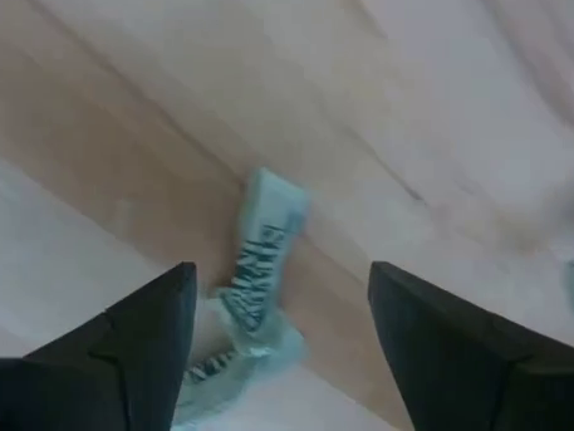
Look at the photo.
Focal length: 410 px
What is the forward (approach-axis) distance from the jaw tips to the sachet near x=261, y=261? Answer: 0.4 in.
